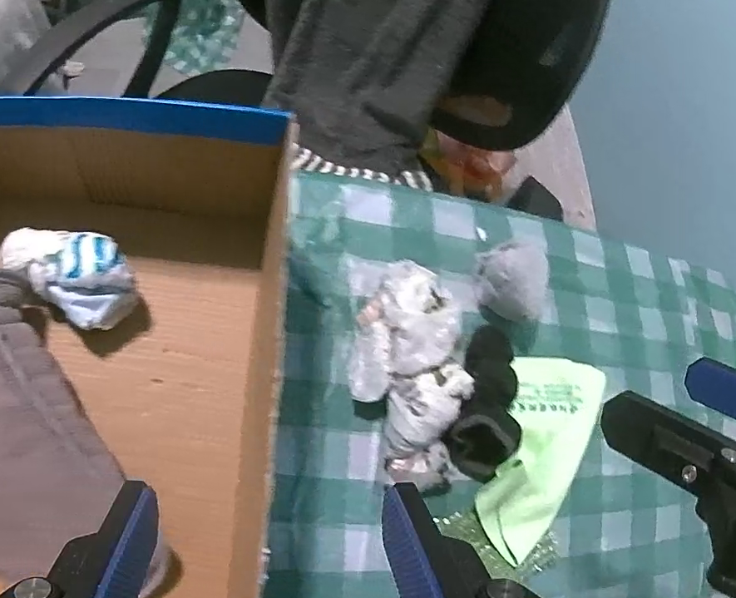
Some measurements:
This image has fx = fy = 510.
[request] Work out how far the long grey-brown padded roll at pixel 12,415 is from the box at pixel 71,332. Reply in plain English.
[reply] The direct distance between the long grey-brown padded roll at pixel 12,415 and the box at pixel 71,332 works out to 76 mm.
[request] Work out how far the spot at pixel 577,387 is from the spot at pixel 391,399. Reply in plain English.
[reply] The direct distance between the spot at pixel 577,387 and the spot at pixel 391,399 works out to 171 mm.
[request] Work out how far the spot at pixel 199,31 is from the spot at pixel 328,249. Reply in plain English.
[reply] The direct distance between the spot at pixel 199,31 and the spot at pixel 328,249 works out to 1285 mm.
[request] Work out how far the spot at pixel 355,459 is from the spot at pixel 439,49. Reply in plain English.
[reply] The direct distance between the spot at pixel 355,459 and the spot at pixel 439,49 works out to 473 mm.
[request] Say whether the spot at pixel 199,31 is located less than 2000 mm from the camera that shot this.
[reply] Yes
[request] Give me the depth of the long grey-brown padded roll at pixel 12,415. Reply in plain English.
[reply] Looking through the camera, the long grey-brown padded roll at pixel 12,415 is about 216 mm away.
